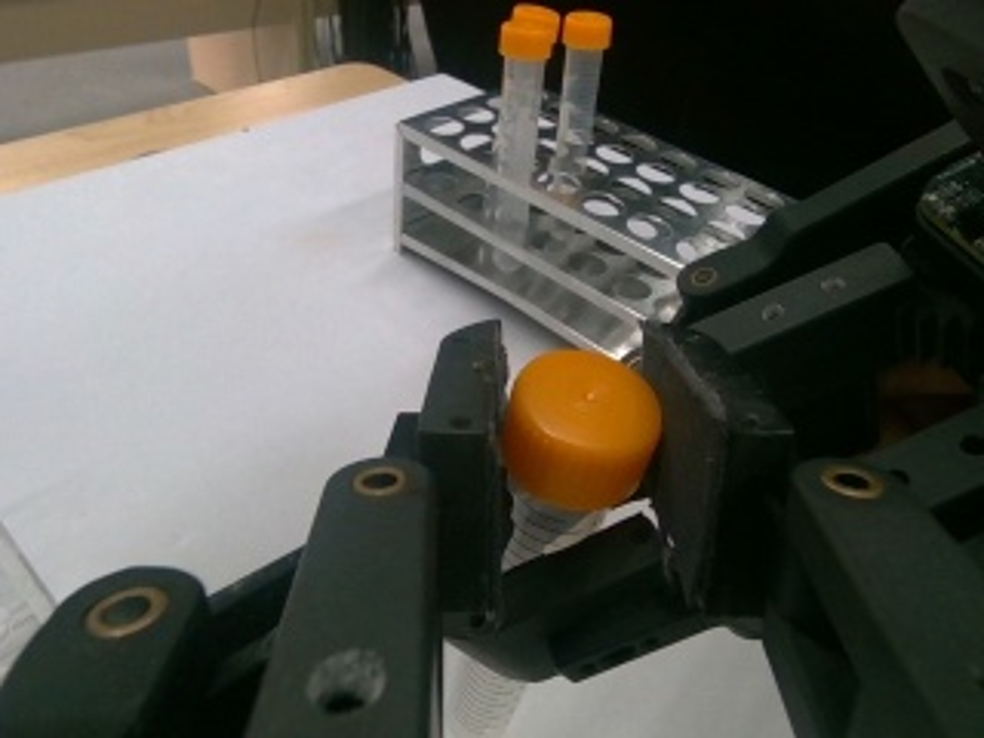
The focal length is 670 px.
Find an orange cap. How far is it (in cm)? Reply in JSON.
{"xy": [582, 419], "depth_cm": 9.0}
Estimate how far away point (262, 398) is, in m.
0.276
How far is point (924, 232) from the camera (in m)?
0.104
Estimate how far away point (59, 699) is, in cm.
4.8
